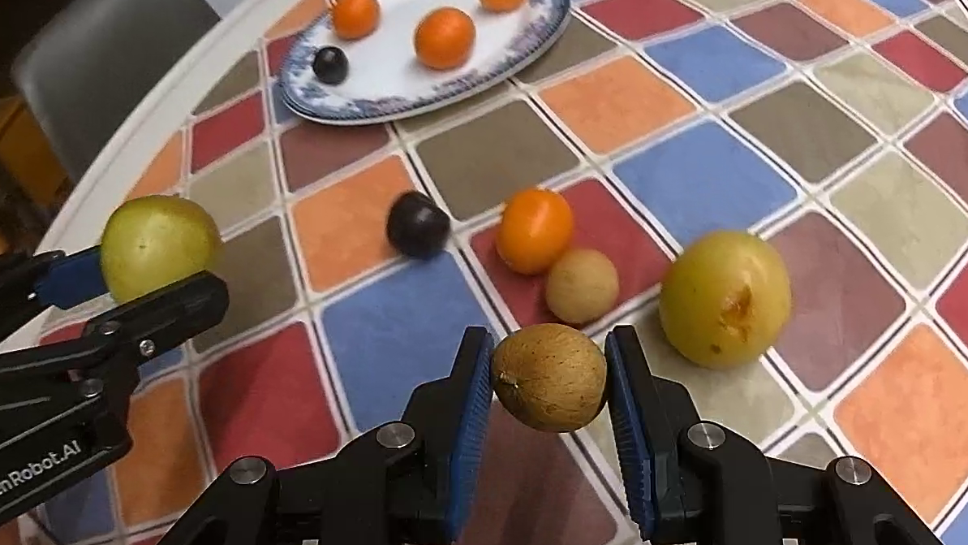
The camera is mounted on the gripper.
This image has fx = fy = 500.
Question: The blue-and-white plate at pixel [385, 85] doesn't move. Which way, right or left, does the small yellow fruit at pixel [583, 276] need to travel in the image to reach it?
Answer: left

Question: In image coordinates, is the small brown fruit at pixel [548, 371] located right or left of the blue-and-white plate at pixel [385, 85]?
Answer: right

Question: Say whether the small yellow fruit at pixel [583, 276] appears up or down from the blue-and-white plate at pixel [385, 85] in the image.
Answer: down

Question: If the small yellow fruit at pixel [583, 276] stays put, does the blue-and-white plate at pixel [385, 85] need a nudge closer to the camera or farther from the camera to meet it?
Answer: closer

